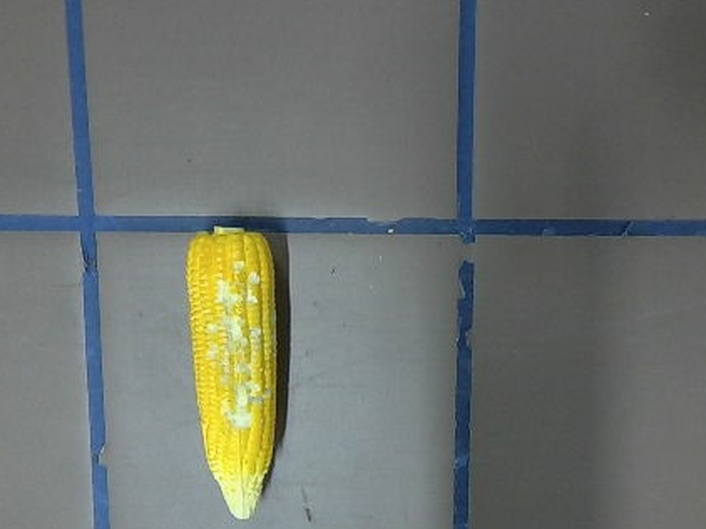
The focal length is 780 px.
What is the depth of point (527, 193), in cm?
49.0
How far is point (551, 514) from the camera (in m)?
0.52
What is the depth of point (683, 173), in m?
0.49
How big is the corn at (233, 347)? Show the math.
Real span ≈ 18.3 cm
Opposite edges: (227, 229), (243, 518)
Span in the image = √((243 − 227)² + (518 − 229)²) = 289 px
